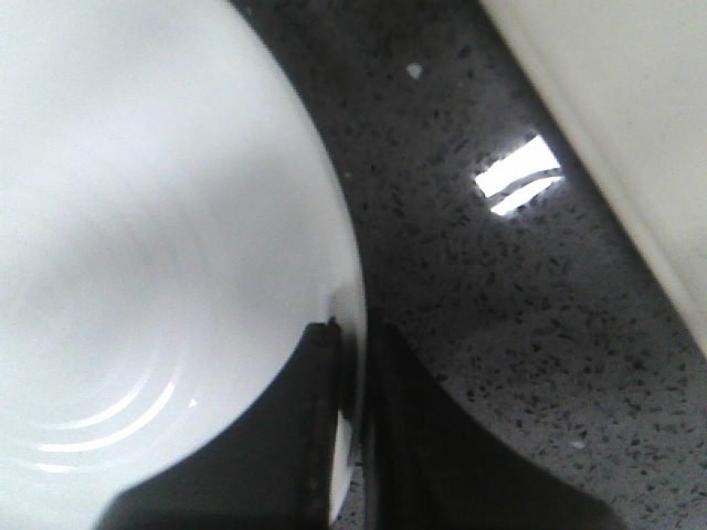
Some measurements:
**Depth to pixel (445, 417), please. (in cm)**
8.1 cm

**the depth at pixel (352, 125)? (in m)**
0.115 m

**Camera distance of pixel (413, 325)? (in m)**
0.124 m

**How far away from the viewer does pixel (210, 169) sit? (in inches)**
5.0 in

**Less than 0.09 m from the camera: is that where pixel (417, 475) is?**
Yes

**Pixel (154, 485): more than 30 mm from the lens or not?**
Yes

